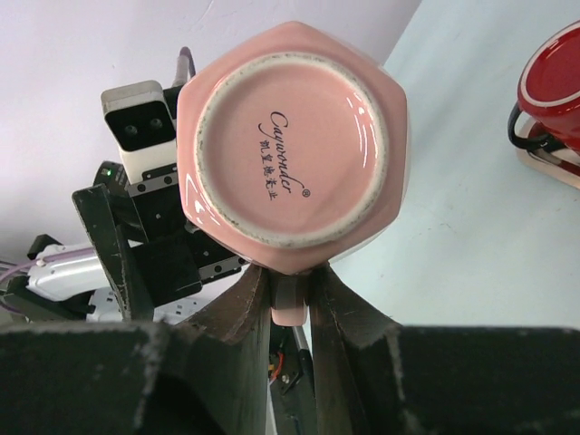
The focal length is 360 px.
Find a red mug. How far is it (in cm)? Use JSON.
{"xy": [548, 86], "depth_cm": 27.8}
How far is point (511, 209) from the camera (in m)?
0.364
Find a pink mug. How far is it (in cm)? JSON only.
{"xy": [293, 124], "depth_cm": 8.8}
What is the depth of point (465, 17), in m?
0.523
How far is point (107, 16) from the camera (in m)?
0.604
